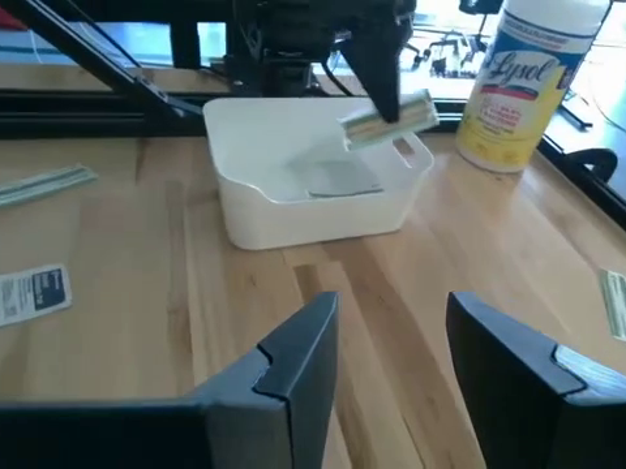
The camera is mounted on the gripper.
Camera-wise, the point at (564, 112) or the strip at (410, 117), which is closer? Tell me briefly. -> The strip at (410, 117), by the look of it.
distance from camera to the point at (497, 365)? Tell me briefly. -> Around 7 centimetres.
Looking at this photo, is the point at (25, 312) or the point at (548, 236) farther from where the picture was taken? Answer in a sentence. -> The point at (548, 236) sits farther back.
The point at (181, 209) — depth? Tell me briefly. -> About 42 centimetres from the camera.
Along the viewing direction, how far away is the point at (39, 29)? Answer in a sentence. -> That's 41 centimetres.
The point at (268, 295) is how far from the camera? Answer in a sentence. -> The point at (268, 295) sits about 35 centimetres away.
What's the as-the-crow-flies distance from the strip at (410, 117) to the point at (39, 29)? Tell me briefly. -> Just about 34 centimetres.
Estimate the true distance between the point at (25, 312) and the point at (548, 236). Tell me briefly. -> Best guess: 49 centimetres.
